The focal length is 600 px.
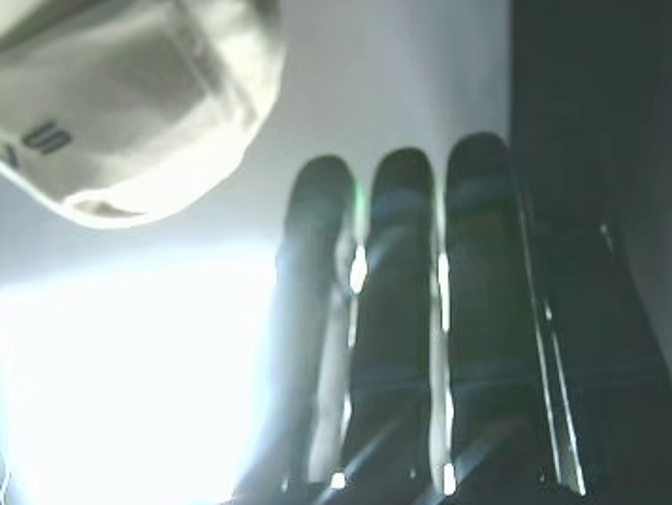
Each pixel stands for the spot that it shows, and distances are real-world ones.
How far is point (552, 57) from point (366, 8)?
0.17 metres

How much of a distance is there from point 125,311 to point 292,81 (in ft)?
1.00

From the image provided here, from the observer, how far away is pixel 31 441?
70.9cm

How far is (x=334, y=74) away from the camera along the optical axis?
573mm

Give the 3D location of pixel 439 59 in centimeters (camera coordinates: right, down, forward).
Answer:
(9.3, -17.3, 55.8)

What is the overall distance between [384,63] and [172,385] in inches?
16.44

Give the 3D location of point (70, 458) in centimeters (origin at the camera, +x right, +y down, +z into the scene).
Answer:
(-33.7, 26.0, 71.4)

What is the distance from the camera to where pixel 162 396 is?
680mm

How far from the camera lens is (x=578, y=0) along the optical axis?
0.52 meters

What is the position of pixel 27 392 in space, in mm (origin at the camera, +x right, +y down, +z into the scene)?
(-376, 169, 690)

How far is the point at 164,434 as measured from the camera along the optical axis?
69.4cm

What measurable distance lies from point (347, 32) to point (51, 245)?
37.6 cm

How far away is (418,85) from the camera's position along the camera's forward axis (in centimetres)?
56.7

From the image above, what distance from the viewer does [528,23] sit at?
539mm

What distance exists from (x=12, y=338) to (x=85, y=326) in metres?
0.10

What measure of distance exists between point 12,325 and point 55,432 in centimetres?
14.8

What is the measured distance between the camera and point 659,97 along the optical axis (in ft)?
1.68

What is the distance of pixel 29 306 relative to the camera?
0.66 m
